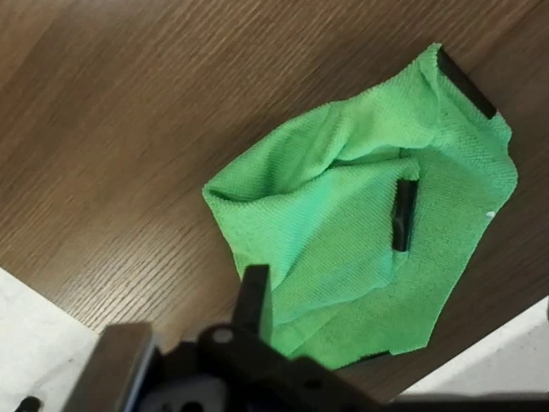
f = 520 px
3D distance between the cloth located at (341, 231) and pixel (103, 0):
0.189 m
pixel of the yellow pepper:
Not visible
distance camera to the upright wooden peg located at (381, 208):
Can't see any upright wooden peg
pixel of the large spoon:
Not in view
